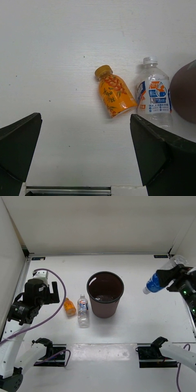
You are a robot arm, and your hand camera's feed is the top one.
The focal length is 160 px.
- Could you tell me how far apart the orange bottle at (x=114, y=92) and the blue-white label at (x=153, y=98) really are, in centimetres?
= 8.2
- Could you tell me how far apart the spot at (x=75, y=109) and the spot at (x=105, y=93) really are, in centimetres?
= 9.5
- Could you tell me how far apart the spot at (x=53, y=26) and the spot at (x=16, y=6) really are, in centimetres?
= 10.9
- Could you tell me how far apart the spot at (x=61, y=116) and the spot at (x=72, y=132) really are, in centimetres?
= 4.7
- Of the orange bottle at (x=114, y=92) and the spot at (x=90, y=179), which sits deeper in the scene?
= spot at (x=90, y=179)
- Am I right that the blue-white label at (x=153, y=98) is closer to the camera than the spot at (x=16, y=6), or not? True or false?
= true
